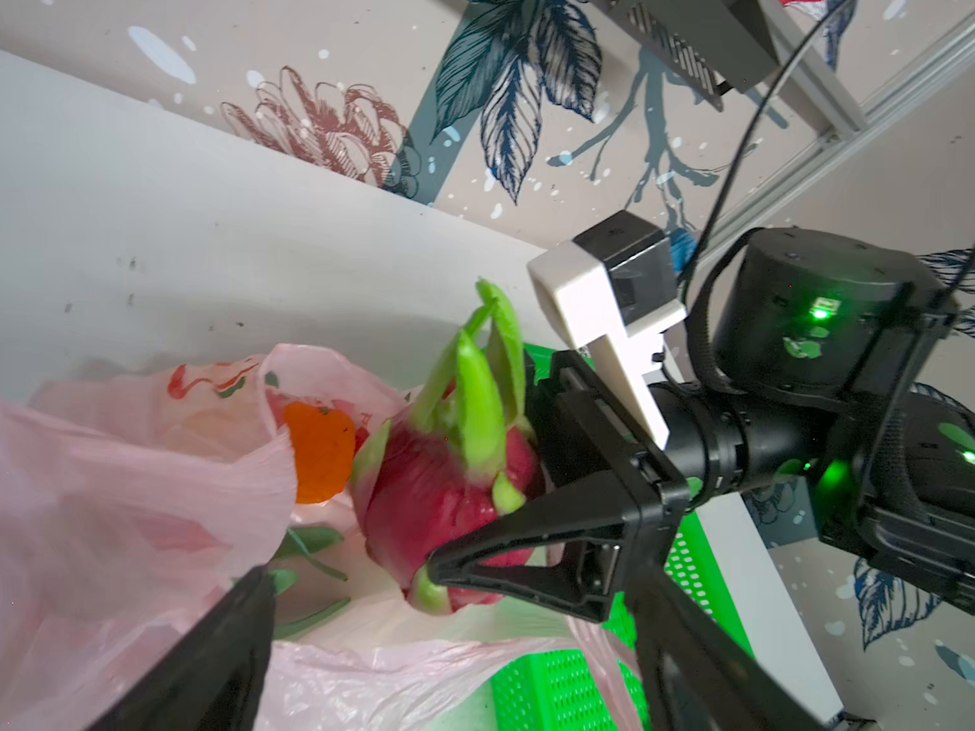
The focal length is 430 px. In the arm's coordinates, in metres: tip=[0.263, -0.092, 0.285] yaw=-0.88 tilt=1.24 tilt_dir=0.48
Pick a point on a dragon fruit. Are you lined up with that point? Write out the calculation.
Dragon fruit: pixel (447, 465)
Going straight down, the gripper lands at: (223, 681)
Error right in the picture ≈ 0.025 m
Error up in the picture ≈ 0.049 m
Picture right, in the arm's axes = (cos(yaw), sin(yaw)) = (cos(-0.88), sin(-0.88)) = (0.637, -0.771)
Picture up, in the arm's axes = (-sin(yaw), cos(yaw)) = (0.771, 0.637)
Move = error right × picture right + error up × picture up = 0.025 × (0.637, -0.771) + 0.049 × (0.771, 0.637) = (0.054, 0.012) m
New position = tip + move = (0.263, -0.092) + (0.054, 0.012) = (0.317, -0.080) m
Distance to move = √(0.054² + 0.012²) = 0.055 m
Lined up (within 0.02 m)? 0.055 ≥ 0.02, so no
